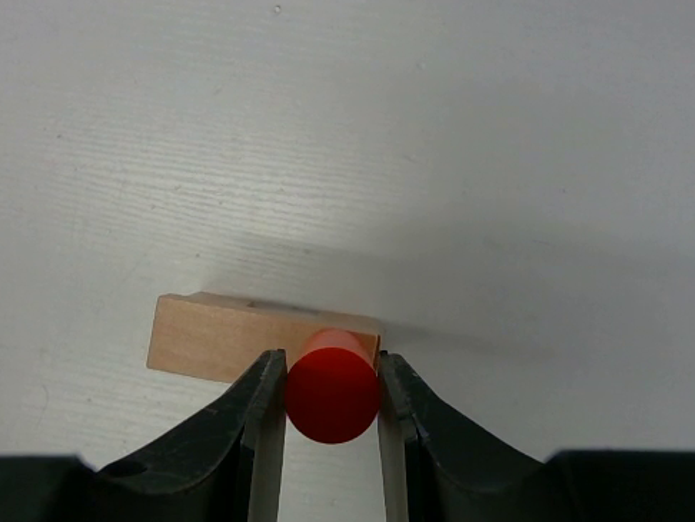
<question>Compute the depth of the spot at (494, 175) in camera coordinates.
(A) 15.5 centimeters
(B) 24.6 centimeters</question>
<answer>B</answer>
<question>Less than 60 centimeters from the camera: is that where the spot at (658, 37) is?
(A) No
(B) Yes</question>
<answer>B</answer>
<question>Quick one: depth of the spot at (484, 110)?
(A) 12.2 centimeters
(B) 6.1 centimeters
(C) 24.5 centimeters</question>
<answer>C</answer>
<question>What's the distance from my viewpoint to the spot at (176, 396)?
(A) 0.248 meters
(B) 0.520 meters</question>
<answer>A</answer>
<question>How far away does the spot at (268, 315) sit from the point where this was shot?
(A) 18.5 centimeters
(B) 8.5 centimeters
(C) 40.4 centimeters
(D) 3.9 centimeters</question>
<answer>A</answer>
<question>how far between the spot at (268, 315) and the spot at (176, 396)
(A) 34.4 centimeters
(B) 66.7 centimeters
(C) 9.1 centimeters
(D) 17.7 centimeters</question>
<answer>C</answer>
